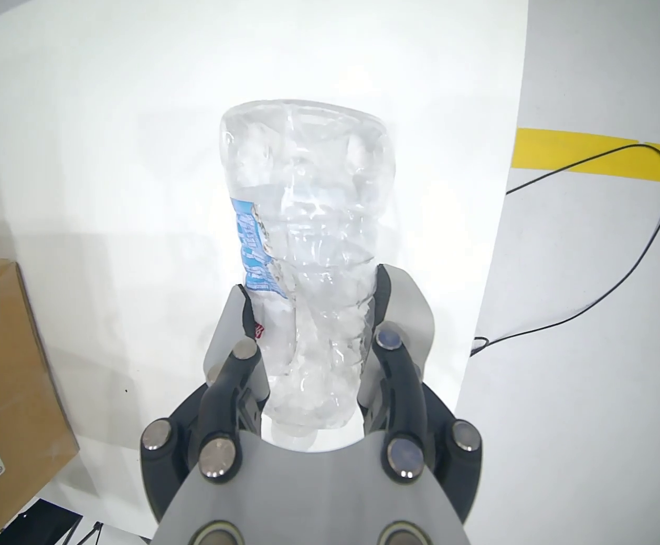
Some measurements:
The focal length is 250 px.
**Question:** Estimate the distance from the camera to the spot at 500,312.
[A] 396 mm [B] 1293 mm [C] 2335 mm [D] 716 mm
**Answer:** [D] 716 mm

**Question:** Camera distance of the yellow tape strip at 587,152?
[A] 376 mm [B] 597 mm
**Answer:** [B] 597 mm

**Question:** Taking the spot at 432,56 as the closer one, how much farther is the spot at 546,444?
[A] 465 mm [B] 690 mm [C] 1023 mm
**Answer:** [B] 690 mm

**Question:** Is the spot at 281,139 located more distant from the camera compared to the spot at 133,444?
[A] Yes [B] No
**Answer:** [B] No

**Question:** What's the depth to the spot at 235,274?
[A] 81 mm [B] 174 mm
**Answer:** [B] 174 mm

